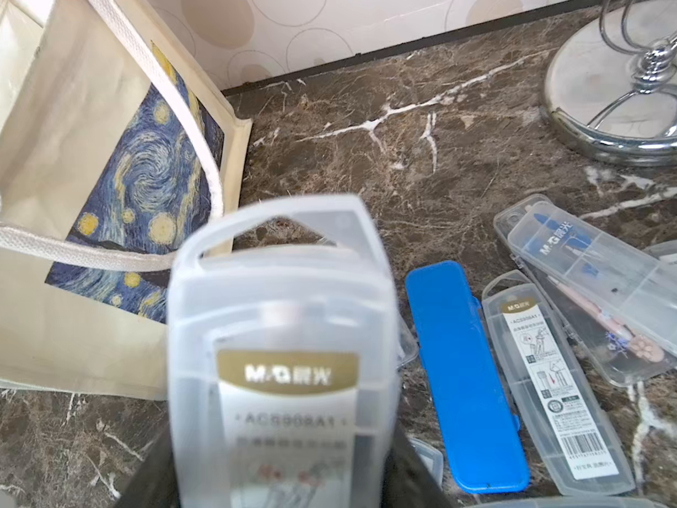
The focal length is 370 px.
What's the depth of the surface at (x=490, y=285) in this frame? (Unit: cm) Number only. 33.5
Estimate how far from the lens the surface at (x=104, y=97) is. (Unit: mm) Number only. 238
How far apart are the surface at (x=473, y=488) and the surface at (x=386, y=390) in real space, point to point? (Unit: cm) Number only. 26.2
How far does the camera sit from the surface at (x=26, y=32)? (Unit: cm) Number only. 31.8
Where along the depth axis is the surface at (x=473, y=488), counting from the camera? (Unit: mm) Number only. 289
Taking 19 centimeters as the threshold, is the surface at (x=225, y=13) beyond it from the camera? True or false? true
